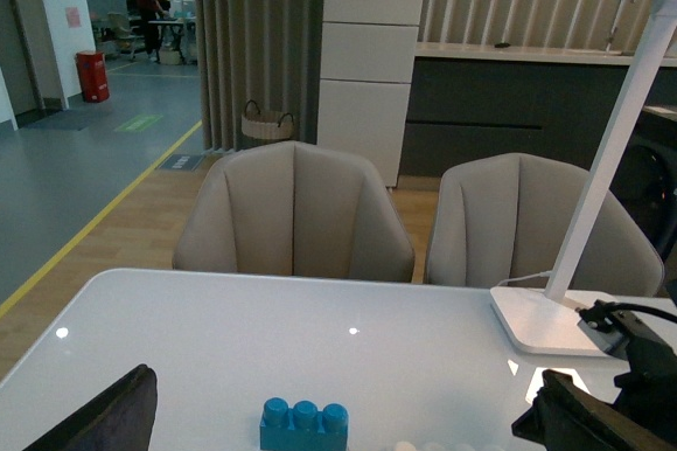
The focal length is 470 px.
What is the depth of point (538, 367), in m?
0.67
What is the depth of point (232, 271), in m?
0.97
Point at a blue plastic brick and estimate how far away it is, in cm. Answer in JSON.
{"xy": [299, 429], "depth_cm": 49.6}
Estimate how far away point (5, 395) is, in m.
0.59
